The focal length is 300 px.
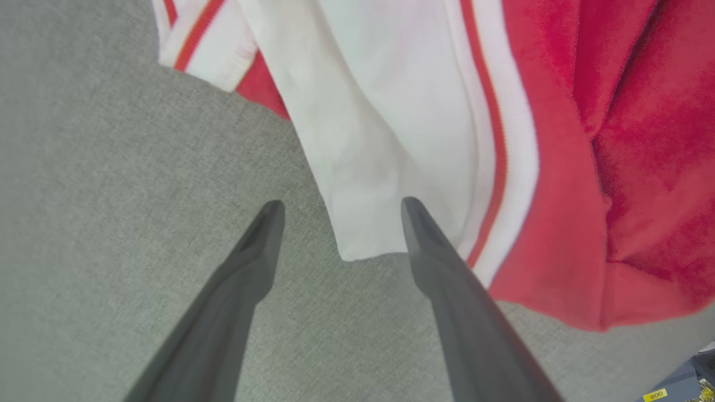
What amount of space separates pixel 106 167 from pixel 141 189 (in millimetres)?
23

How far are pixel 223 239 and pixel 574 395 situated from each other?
0.210 m

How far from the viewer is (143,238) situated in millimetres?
154

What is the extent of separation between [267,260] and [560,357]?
162 mm

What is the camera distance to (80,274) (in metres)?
0.170

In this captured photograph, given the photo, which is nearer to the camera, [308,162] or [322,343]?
[308,162]

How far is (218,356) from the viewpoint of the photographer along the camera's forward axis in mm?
63

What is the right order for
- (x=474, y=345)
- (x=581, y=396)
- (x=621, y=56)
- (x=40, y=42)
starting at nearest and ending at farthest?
1. (x=474, y=345)
2. (x=621, y=56)
3. (x=40, y=42)
4. (x=581, y=396)

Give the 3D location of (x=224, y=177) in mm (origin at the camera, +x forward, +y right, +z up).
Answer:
(137, -62, 11)

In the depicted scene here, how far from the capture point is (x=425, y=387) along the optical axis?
0.164 m

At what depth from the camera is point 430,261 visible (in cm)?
8.0

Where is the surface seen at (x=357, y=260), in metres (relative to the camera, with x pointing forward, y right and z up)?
(0.142, 0.000, -0.028)

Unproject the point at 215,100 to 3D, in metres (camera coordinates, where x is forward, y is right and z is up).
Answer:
(0.128, -0.062, 0.044)

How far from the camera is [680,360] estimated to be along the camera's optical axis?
155mm

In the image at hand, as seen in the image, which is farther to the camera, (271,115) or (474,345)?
(271,115)

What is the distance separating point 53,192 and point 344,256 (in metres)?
0.168

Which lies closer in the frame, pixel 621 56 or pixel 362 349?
pixel 621 56

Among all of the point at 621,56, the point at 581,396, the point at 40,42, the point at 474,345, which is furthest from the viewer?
the point at 581,396

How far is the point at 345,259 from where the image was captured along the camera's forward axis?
5.50 inches

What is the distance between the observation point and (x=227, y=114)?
12.9 centimetres

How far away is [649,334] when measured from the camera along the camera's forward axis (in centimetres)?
14.8

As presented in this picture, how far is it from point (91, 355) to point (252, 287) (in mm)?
200

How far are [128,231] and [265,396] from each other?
121mm
